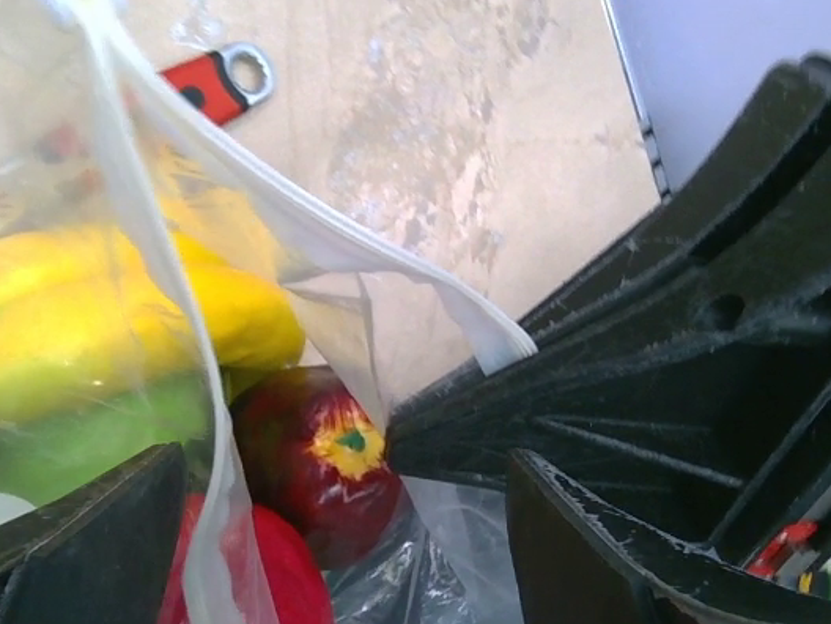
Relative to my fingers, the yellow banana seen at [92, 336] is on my left.
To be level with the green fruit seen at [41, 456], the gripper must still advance 0.024 meters.
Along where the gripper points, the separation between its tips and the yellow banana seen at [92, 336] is 0.045 meters.
